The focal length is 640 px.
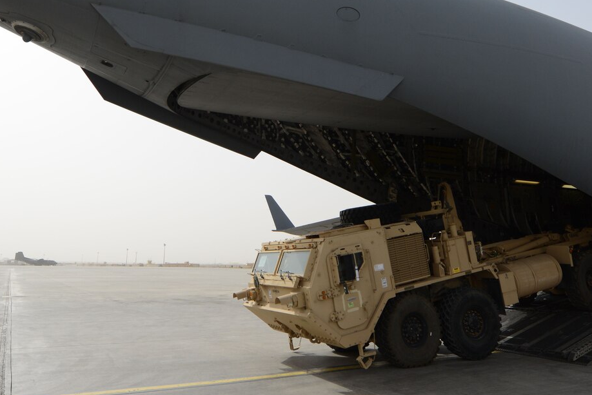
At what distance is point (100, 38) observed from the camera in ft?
16.5

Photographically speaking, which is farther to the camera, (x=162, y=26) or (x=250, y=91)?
(x=250, y=91)

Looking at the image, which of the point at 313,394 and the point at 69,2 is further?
the point at 313,394

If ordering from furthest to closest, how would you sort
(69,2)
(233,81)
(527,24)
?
(527,24) → (233,81) → (69,2)

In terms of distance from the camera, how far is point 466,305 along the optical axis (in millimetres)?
7750

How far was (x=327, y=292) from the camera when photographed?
698 cm

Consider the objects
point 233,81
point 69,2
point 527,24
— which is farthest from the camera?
point 527,24

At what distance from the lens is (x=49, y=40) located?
16.8 ft

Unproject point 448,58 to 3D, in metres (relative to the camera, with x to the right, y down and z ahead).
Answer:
(1.43, -1.31, 5.91)

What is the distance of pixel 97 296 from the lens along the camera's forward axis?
62.1 feet

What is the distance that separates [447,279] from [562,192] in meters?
3.73

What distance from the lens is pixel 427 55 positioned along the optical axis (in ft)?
19.1

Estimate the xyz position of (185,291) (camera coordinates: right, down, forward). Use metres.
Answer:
(-3.78, 3.13, 22.59)

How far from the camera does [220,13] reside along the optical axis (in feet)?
16.6

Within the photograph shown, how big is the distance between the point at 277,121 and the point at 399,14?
241cm

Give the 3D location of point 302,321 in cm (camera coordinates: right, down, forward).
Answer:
(6, 128, 703)

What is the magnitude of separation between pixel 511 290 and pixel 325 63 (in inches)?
167

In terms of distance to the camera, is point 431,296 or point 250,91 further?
point 431,296

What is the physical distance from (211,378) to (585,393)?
3.66 m

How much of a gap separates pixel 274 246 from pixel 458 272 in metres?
2.19

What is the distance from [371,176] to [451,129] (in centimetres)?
201

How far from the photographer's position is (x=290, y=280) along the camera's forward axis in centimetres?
723

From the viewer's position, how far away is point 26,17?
4.80 metres
